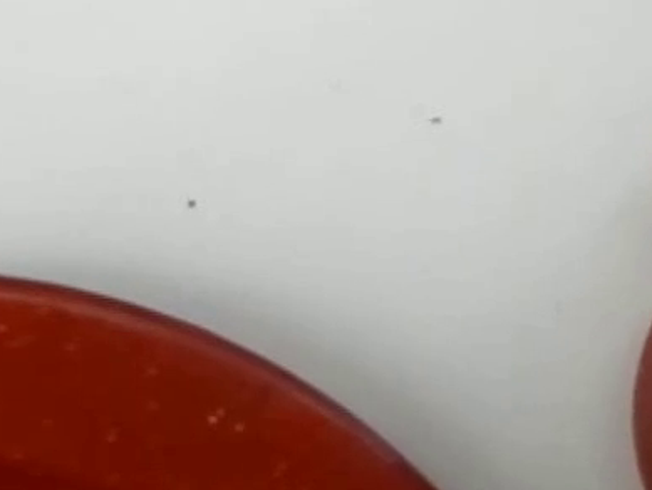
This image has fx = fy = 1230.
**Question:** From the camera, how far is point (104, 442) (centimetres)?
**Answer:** About 24.3 cm

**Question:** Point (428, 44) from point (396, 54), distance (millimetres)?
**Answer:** About 7 mm

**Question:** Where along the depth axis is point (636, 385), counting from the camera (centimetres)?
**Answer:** About 24.2 cm

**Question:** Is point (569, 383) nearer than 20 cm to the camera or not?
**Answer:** Nope

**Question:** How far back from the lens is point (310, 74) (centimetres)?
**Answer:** About 26.3 cm

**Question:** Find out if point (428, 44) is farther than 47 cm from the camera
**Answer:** Nope

